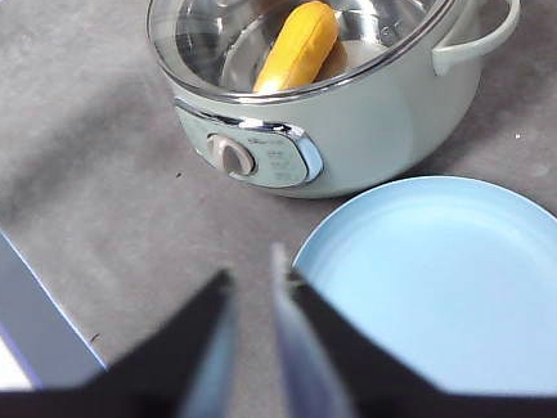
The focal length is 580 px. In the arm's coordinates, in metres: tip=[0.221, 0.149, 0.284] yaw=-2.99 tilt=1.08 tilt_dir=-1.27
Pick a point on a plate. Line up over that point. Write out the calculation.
Plate: pixel (453, 291)
Going straight down, the gripper lands: below the picture
Offset right in the picture ≈ 0.067 m
Offset up in the picture ≈ 0.119 m
Picture right, in the arm's axes = (cos(yaw), sin(yaw)) = (cos(-2.99), sin(-2.99)) = (-0.989, -0.151)
Picture up, in the arm's axes = (-sin(yaw), cos(yaw)) = (0.151, -0.989)
Move = offset right · picture right + offset up · picture up = 0.067 · (-0.989, -0.151) + 0.119 · (0.151, -0.989) = (-0.048, -0.128) m
New position = tip + move = (0.221, 0.149) + (-0.048, -0.128) = (0.173, 0.021) m
Distance to move = √((-0.048)² + (-0.128)²) = 0.137 m
Lined up to begin with (within 0.02 m)? 0.137 ≥ 0.02, so no
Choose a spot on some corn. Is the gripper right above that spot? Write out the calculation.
Corn: pixel (297, 48)
Going straight down, the gripper lands: below the picture
Offset right in the picture ≈ -0.015 m
Offset up in the picture ≈ 0.304 m
Picture right, in the arm's axes = (cos(yaw), sin(yaw)) = (cos(-2.99), sin(-2.99)) = (-0.989, -0.151)
Picture up, in the arm's axes = (-sin(yaw), cos(yaw)) = (0.151, -0.989)
Move = offset right · picture right + offset up · picture up = -0.015 · (-0.989, -0.151) + 0.304 · (0.151, -0.989) = (0.061, -0.298) m
New position = tip + move = (0.221, 0.149) + (0.061, -0.298) = (0.282, -0.149) m
Distance to move = √(0.061² + (-0.298)²) = 0.304 m
Lined up (within 0.02 m)? 0.304 ≥ 0.02, so no
